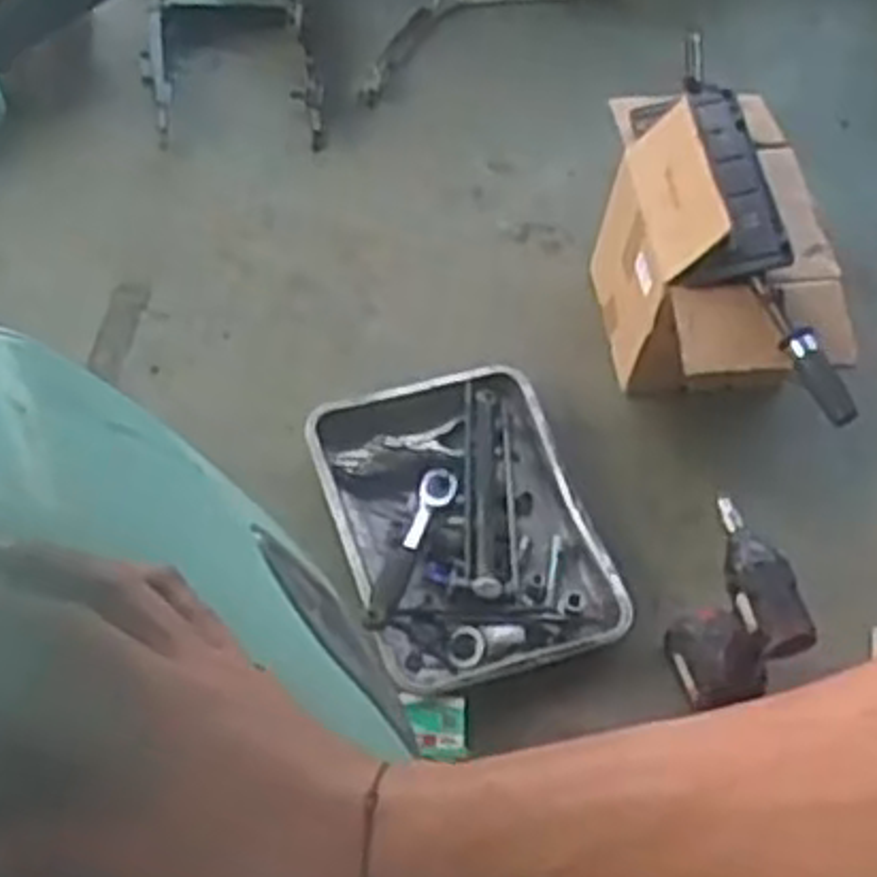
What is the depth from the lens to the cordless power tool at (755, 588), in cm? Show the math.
Edges: (727, 497), (727, 705)
Physical size parallel to the image plane ~ 22.8 cm
Apparent size = 705 - 497 = 208 px
Focal length ~ 1290 px
Distance = focal length * physical size / apparent size = 1290 * 22.8 / 208 = 141.4 cm
